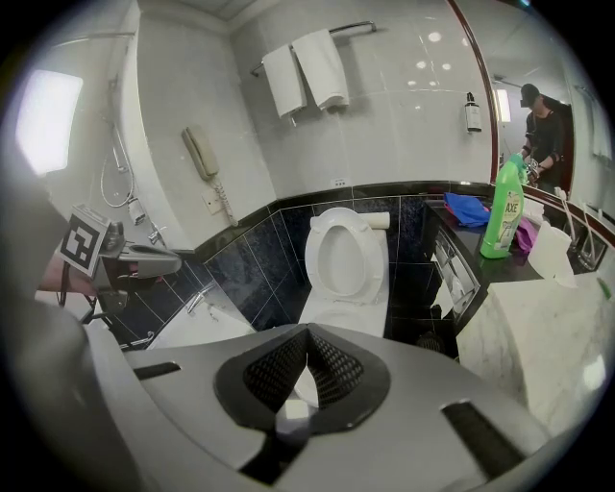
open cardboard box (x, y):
Open cardboard box not visible.
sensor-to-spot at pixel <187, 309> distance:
76 cm.
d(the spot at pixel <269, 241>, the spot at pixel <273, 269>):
17 cm.
